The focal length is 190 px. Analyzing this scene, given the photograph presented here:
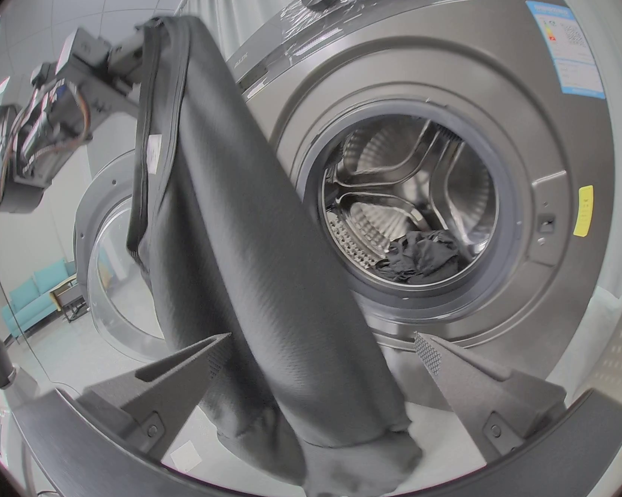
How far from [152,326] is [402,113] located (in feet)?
1.837

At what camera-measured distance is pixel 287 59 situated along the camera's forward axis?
8.18 inches

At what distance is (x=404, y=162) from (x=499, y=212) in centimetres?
33.2

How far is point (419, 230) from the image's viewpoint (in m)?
0.478

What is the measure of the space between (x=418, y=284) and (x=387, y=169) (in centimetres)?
31.5

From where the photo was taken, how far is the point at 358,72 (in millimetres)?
179

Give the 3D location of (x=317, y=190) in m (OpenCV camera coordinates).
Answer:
(0.012, -0.106, 0.345)

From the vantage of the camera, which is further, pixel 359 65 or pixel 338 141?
pixel 338 141

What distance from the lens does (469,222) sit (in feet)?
1.308

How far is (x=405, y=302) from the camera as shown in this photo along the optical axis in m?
0.313

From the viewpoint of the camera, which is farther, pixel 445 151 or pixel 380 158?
pixel 380 158

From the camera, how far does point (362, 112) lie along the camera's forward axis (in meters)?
0.198

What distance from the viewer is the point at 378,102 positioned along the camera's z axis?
18.3 centimetres

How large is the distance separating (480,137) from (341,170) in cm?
46.7

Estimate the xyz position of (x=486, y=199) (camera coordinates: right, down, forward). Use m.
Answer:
(0.426, -0.115, 0.359)

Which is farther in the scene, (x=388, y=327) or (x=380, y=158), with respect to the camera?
(x=380, y=158)

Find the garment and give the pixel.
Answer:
(260,273)

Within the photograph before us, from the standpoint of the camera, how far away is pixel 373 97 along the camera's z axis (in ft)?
0.611
